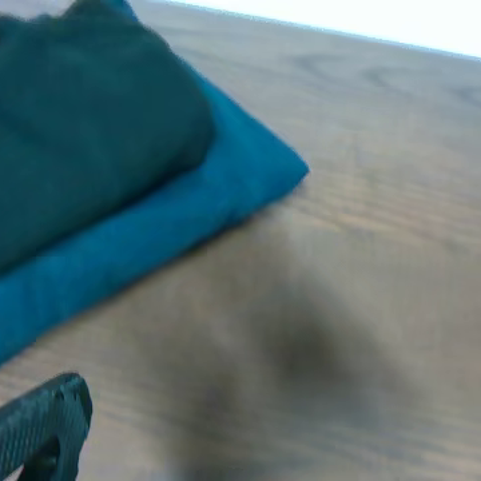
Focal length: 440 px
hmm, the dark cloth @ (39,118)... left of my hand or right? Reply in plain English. The lateral correction needed for the dark cloth @ (39,118) is to the left.
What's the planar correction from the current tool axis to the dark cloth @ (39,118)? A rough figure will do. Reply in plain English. To line the gripper up with the dark cloth @ (39,118) in its own frame, it should move 13 cm left and 3 cm up.
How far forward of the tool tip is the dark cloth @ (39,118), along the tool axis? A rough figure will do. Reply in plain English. Projected onto the approach axis, the distance from the fingertips to the dark cloth @ (39,118) comes to 15 cm.
